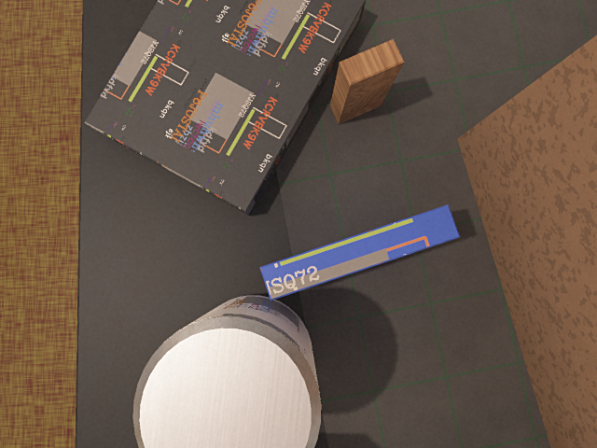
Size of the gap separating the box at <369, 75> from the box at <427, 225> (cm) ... 7 cm
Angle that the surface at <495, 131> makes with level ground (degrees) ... 90 deg
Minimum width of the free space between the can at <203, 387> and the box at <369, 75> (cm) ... 12 cm
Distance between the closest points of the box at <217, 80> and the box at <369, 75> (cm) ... 1 cm
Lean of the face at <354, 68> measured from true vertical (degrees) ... 90 deg
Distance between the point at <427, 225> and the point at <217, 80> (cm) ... 15 cm
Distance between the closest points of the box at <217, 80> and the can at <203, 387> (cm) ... 5 cm
